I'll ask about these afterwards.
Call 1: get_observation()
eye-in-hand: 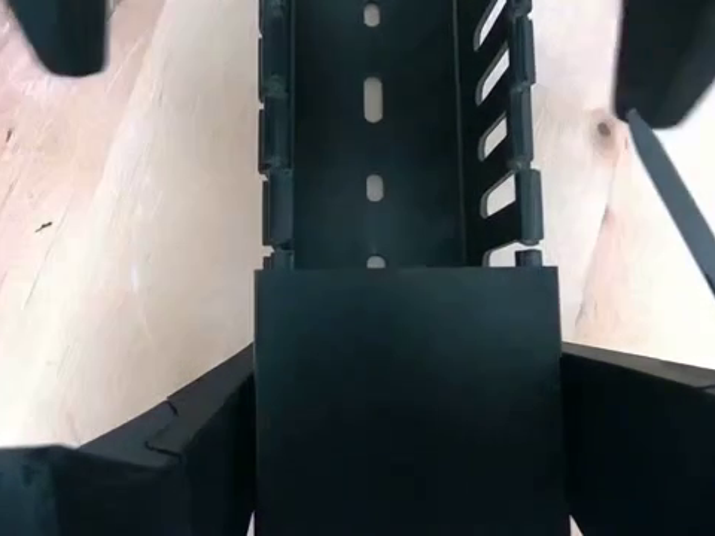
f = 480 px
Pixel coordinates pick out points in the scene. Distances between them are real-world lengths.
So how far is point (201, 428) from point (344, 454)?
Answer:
0.9 in
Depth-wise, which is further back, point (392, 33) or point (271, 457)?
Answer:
point (392, 33)
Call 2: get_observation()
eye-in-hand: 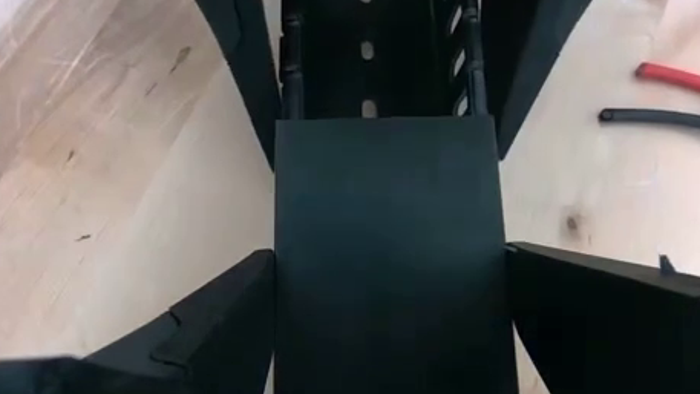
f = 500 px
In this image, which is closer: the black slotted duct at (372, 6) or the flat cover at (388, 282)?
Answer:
the flat cover
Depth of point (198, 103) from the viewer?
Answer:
6.5 in
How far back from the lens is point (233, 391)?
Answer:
3.0 in
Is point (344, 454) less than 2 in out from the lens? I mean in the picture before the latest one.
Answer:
no
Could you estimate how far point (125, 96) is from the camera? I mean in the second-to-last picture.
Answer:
5.1 in
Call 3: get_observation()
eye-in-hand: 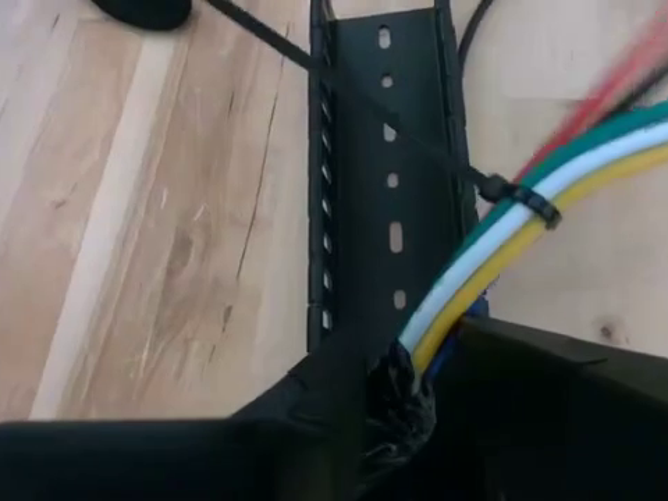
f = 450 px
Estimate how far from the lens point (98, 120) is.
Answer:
9.2 in
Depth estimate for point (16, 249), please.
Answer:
8.5 in
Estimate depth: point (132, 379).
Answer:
7.2 in
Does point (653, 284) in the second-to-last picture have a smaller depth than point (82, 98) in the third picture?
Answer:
yes
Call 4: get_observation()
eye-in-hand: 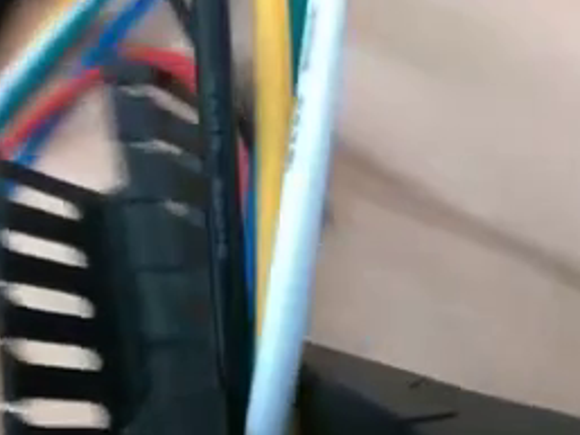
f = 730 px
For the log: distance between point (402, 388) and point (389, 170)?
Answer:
3.9 in
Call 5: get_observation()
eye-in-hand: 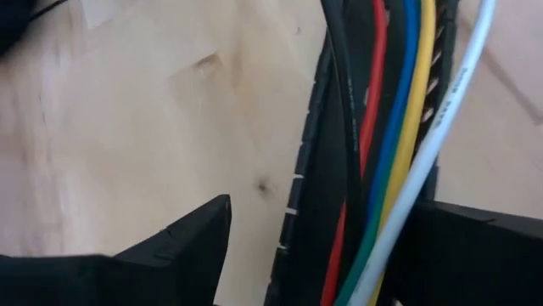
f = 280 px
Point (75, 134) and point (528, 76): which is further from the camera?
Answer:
point (75, 134)
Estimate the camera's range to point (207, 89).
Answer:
7.1 in
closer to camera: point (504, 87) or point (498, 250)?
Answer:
point (498, 250)
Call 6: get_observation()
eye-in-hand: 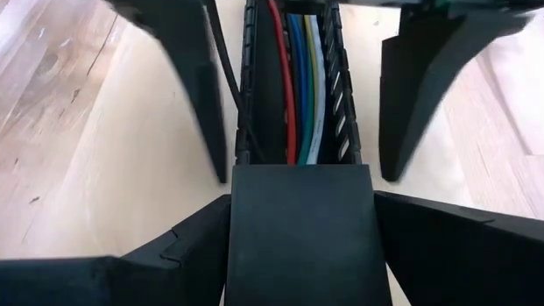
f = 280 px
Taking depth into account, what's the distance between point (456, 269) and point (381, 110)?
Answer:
3.6 in
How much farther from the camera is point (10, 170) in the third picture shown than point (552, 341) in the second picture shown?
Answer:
5.7 in
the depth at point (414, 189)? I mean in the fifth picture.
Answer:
3.3 in
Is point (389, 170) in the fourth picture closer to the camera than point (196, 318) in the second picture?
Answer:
no
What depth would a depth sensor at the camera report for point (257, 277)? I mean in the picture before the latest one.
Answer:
5.8 in
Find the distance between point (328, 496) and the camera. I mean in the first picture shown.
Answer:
2.9 in
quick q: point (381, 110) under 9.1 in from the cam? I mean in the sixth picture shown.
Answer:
yes
